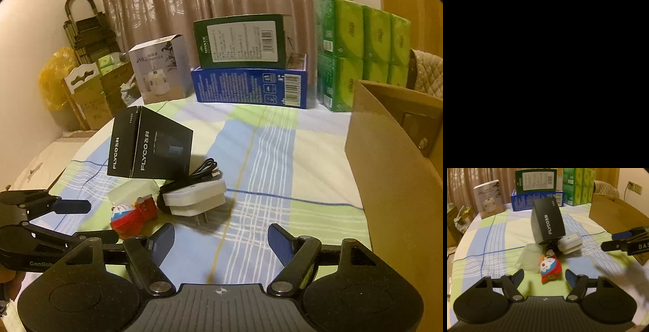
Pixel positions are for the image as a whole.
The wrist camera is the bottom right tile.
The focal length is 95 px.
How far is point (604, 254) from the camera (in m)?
0.25
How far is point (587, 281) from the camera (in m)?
0.09
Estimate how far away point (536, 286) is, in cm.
18.4
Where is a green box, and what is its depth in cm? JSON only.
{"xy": [536, 179], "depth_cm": 35.7}
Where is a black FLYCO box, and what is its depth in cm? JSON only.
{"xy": [548, 221], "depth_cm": 16.0}
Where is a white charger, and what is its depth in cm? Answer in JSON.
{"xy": [569, 244], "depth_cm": 21.7}
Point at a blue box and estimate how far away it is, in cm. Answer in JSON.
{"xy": [524, 201], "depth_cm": 42.3}
